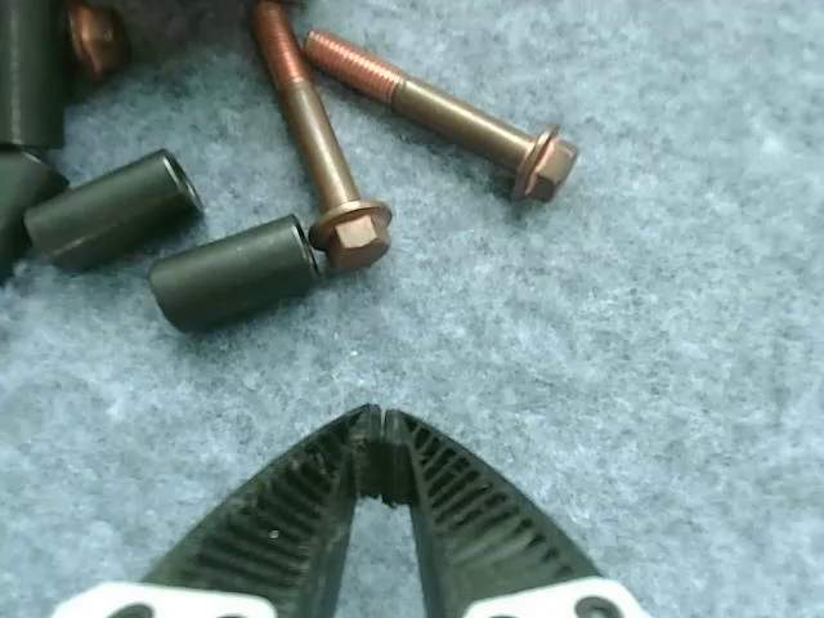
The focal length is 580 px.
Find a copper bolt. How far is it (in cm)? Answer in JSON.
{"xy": [98, 37], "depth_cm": 14.0}
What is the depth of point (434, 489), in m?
0.103
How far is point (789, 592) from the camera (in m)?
0.133
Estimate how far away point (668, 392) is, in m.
0.141
